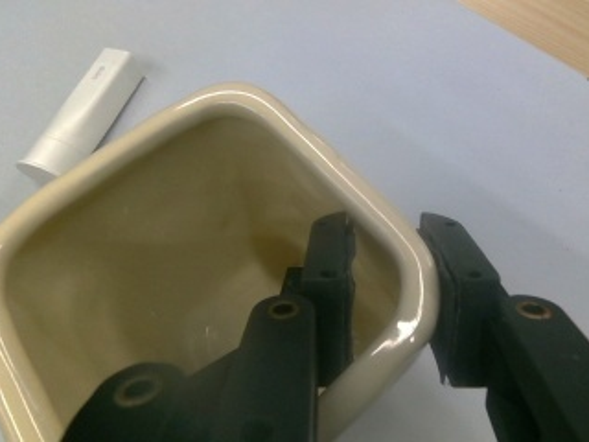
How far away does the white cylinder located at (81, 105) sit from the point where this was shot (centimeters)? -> 21.7 centimeters
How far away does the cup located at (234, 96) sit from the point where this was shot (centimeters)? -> 10.6 centimeters
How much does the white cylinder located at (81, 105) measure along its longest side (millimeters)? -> 90 millimeters
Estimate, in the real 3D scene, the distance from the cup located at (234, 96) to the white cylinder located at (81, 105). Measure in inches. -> 6.4 inches
